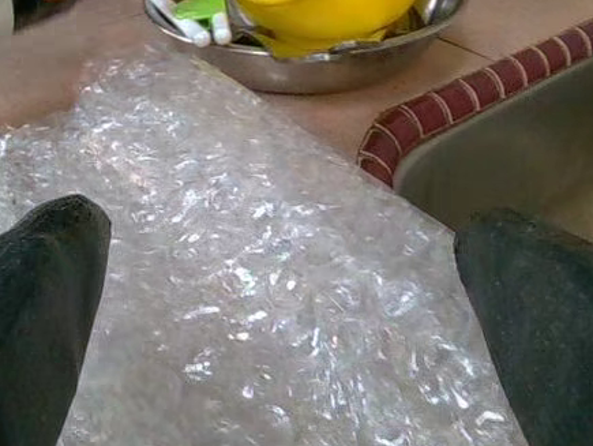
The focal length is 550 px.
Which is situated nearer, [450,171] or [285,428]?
[285,428]

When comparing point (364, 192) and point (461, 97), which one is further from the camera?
point (461, 97)

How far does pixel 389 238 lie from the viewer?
125mm

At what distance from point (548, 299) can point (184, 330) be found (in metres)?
0.07

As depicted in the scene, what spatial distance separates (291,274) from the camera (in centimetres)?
11.9

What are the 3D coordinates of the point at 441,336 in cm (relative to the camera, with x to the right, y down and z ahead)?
(2.7, 2.1, 10.7)

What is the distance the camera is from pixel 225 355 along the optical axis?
0.355 ft

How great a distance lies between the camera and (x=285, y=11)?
0.780 ft

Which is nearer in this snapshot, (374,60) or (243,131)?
(243,131)

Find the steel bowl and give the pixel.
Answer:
[413, 27]

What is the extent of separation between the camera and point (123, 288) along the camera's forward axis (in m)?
0.12

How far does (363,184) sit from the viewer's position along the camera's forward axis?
0.14m

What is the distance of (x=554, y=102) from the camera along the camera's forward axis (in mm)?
304

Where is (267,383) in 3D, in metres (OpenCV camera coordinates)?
(-0.005, 0.030, 0.103)

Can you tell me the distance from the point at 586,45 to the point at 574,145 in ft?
0.21

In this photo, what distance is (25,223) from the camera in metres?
0.08

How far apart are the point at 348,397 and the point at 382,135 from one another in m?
0.15

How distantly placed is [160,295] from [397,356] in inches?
2.02
